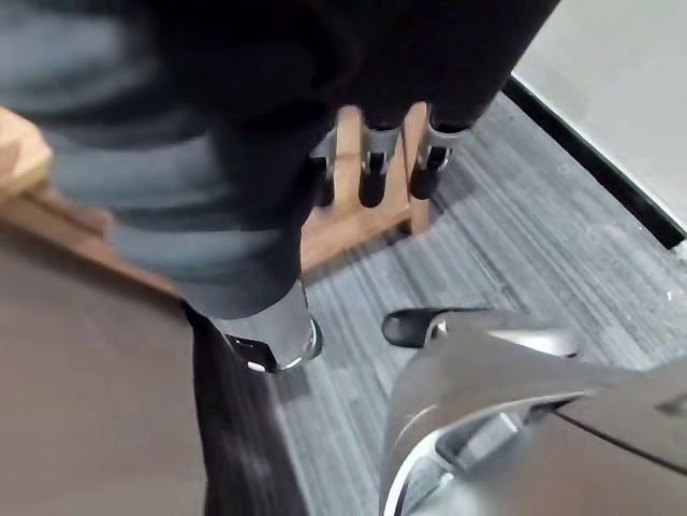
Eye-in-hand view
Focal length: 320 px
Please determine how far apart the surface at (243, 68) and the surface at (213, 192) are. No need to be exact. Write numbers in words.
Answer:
Two centimetres.
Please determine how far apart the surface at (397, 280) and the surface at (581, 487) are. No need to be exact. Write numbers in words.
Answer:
Fifty-two centimetres.
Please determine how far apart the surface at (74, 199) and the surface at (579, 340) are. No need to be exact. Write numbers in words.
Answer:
Sixty-two centimetres.
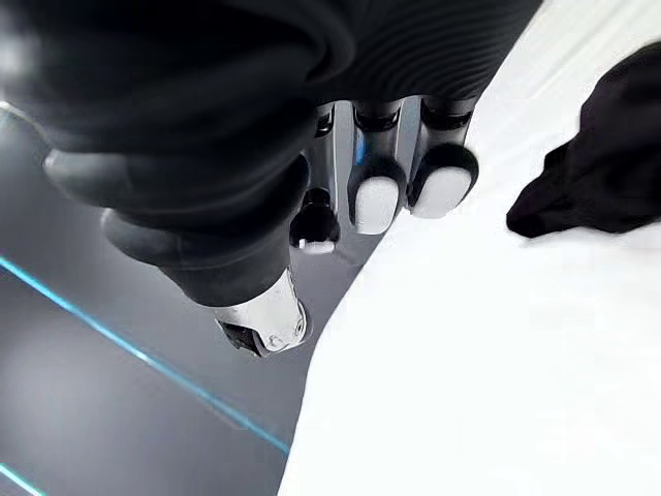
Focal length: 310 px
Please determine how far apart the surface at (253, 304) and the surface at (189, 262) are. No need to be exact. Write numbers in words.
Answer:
Four centimetres.
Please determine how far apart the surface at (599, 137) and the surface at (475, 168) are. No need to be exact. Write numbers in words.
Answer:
Ten centimetres.
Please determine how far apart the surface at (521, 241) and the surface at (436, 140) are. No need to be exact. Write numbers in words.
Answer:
Twenty centimetres.
